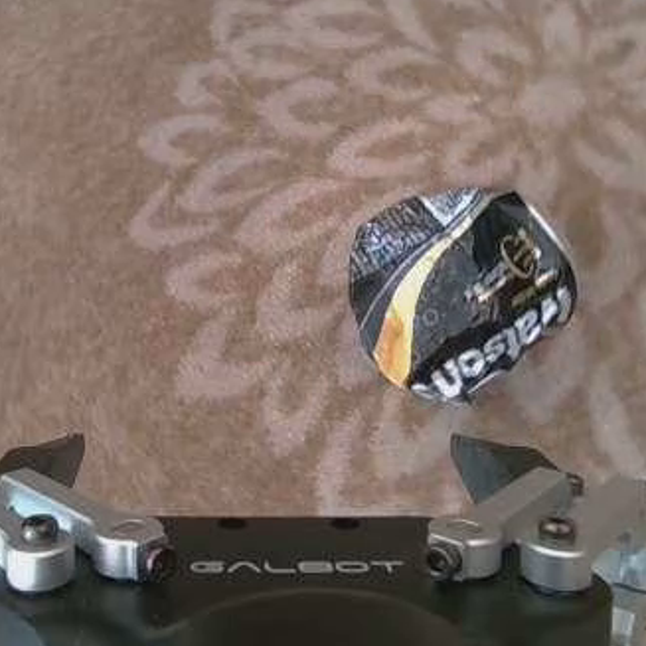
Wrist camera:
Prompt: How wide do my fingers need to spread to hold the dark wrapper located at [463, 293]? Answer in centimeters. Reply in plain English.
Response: Edge to edge, the dark wrapper located at [463, 293] spans 9.4 cm.

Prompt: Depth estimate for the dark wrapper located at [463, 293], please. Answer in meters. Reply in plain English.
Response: Along the camera's viewing axis, the dark wrapper located at [463, 293] is 0.321 m out.

